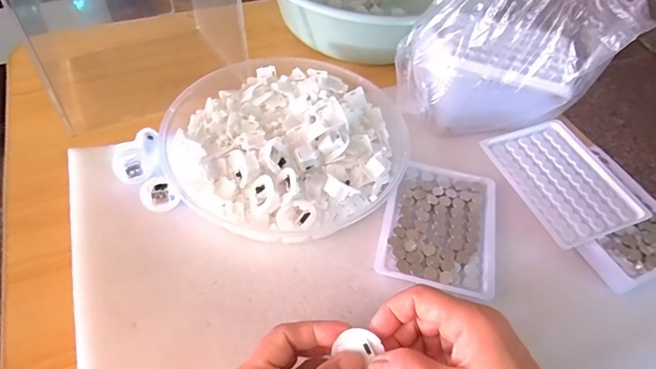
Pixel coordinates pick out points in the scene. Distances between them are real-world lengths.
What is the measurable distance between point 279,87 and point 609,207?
0.332 meters

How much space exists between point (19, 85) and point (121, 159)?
0.204m

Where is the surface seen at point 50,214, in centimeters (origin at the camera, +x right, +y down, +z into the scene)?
(-25.3, 2.7, 39.9)

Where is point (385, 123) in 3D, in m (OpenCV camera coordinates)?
(0.059, -0.063, 0.448)

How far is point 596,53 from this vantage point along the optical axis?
0.365 m

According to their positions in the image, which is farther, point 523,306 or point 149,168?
point 149,168

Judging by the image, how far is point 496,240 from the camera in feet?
1.265

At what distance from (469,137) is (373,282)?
217 millimetres

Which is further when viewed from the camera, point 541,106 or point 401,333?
point 541,106

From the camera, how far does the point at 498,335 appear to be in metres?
0.240

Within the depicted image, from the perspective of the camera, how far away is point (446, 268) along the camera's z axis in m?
0.361

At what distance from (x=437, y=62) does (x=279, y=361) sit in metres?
0.305

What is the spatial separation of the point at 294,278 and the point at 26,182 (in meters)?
0.278

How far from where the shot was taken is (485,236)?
0.386 meters

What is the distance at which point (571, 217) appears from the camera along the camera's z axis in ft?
1.262

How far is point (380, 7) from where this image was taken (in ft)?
2.087

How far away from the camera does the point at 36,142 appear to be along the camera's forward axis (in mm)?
448

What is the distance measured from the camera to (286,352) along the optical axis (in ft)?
0.881

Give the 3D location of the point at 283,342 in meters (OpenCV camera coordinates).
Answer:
(-0.028, 0.097, 0.270)

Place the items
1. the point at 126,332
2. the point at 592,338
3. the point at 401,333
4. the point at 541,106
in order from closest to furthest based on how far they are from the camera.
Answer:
the point at 401,333, the point at 126,332, the point at 592,338, the point at 541,106

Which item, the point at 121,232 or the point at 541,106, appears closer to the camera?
the point at 121,232

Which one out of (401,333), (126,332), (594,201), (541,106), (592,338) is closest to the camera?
(401,333)

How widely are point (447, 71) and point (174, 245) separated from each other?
294mm
